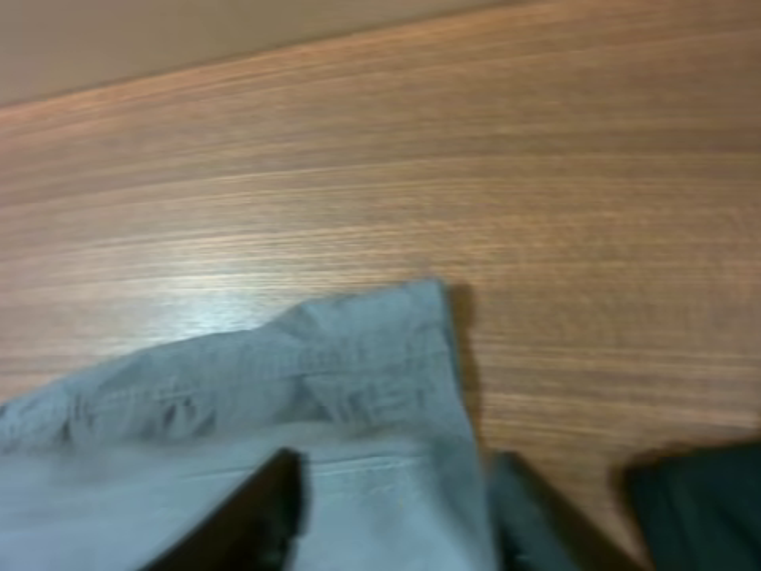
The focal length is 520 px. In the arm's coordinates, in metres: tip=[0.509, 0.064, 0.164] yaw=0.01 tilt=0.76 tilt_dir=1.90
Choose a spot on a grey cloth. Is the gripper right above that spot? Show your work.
Grey cloth: at (76, 476)
Spot straight below the gripper: (499, 448)
Offset right in the image ≈ -0.257 m
Offset up in the image ≈ -0.020 m
Image right, in the arm's axes = (cos(yaw), sin(yaw)) = (cos(0.01), sin(0.01)) = (1.000, 0.010)
Image up, in the arm's axes = (-sin(yaw), cos(yaw)) = (-0.010, 1.000)
Move = offset right * image right + offset up * image up = -0.257 * (1.000, 0.010) + (-0.020) * (-0.010, 1.000) = (-0.257, -0.023) m
Goal = tip + move = (0.509, 0.064) + (-0.257, -0.023) = (0.252, 0.041) m
Length of the move = sqrt((-0.257)^2 + (-0.023)^2) = 0.258 m
Lined up (within 0.02 m)? 0.258 >= 0.02, so no
